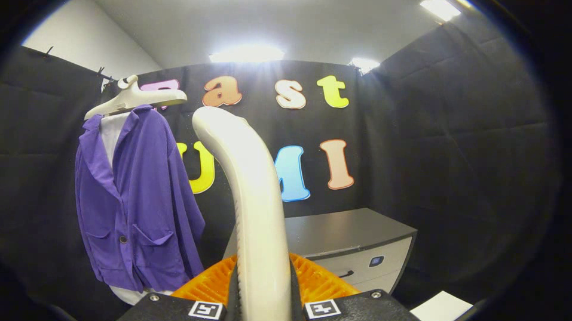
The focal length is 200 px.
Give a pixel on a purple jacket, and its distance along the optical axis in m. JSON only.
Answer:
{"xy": [135, 198], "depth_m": 0.358}

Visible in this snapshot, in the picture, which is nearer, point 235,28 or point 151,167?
point 151,167

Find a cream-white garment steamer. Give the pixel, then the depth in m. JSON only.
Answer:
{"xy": [254, 204], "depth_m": 0.117}

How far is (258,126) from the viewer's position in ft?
3.38

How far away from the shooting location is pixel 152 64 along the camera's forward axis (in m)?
2.43

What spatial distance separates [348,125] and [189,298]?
117.9 cm

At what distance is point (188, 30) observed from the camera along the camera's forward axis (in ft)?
6.55

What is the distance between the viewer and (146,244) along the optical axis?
13.23 inches

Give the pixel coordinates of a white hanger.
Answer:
[135, 99]

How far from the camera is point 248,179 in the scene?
125mm

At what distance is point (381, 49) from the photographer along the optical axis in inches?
98.29

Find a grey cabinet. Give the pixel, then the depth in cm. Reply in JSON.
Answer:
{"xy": [347, 237], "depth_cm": 45.0}

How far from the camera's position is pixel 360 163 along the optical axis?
1.07m

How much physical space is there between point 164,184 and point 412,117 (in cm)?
110.3

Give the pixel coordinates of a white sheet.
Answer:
(440, 309)

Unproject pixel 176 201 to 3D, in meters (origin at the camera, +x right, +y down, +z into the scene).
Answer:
(-0.261, 0.114, 0.409)

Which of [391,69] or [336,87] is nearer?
[391,69]

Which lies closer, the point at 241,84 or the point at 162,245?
the point at 162,245

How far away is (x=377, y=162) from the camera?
1067mm

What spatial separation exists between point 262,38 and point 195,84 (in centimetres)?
220.9

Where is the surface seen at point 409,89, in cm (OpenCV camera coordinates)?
(68.3, -44.6, 85.0)

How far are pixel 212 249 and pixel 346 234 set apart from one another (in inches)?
28.33
